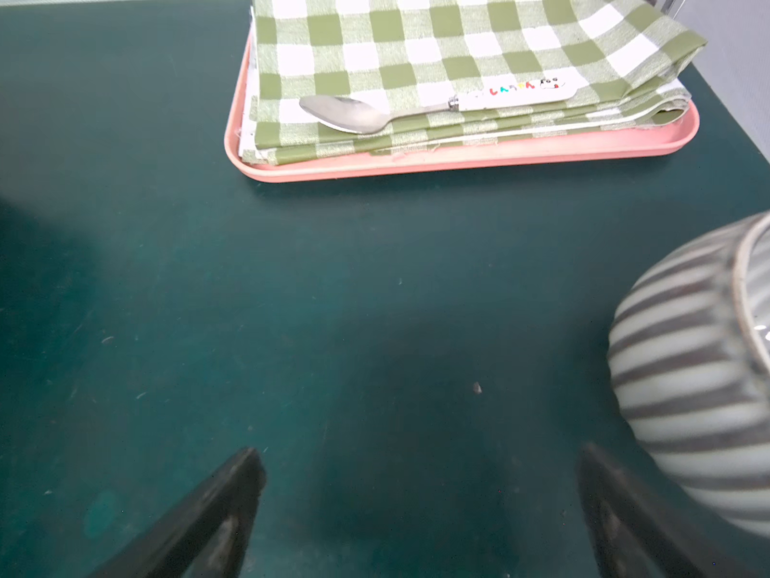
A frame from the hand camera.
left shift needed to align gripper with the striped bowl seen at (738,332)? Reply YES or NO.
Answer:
NO
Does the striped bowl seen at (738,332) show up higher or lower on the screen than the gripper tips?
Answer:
The striped bowl seen at (738,332) is higher in the photo.
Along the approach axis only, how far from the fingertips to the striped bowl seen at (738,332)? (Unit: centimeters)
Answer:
The striped bowl seen at (738,332): 1.5 centimeters.
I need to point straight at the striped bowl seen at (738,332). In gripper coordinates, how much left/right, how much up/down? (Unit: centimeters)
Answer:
Go 9.4 centimeters right and 3.5 centimeters up.
